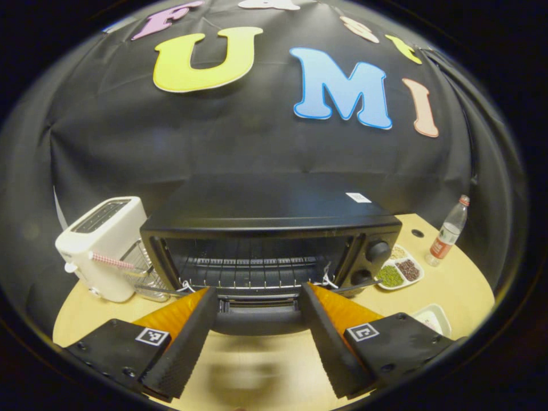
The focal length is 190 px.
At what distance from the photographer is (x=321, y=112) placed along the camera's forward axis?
440mm

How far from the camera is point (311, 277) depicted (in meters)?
0.315

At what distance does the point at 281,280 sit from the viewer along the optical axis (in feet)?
1.016

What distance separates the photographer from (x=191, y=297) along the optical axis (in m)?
0.115

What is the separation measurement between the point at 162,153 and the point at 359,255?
54.0 centimetres

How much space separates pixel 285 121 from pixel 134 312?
2.043 ft

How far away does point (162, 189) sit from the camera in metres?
0.483

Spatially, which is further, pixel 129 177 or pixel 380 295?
pixel 129 177

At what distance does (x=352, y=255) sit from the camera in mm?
233

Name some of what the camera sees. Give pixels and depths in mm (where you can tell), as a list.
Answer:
- black electric oven (270,228): 191 mm
- door handle (257,321): 127 mm
- white toaster (104,245): 194 mm
- dish (398,271): 330 mm
- glass container (141,277)

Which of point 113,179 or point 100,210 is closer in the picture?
point 100,210

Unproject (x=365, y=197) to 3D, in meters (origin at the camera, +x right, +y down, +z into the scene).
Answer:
(0.154, -0.015, 0.280)

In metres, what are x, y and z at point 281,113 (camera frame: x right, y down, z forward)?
(0.026, -0.282, 0.436)

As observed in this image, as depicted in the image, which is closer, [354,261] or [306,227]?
[306,227]

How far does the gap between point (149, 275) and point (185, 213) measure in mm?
148

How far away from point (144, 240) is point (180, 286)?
0.121 m

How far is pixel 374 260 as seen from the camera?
0.716 feet

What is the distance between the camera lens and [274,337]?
0.220m
